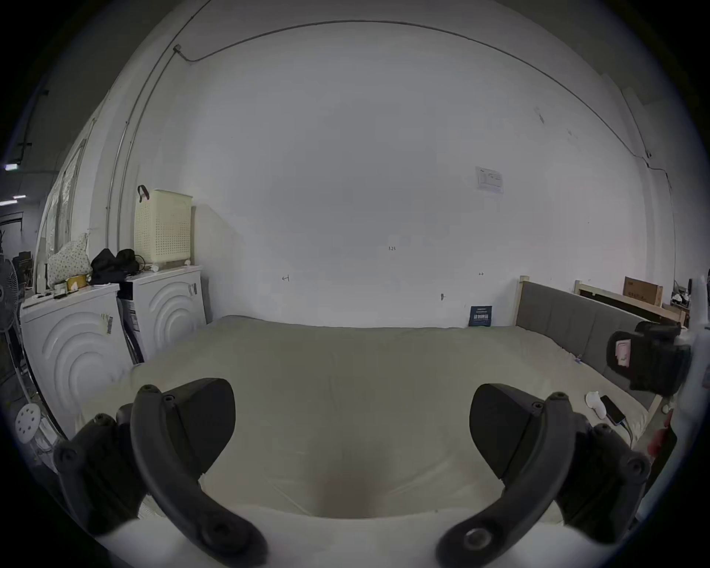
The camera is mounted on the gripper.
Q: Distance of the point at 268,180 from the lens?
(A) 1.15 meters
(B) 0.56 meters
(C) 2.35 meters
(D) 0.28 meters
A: (A) 1.15 meters
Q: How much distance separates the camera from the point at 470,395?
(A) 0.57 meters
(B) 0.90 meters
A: (A) 0.57 meters
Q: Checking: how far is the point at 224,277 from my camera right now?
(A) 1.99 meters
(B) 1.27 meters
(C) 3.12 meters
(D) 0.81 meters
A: (B) 1.27 meters
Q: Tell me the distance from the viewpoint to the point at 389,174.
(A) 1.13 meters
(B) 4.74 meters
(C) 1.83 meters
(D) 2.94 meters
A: (A) 1.13 meters
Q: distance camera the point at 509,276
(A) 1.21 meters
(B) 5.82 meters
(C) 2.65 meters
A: (A) 1.21 meters
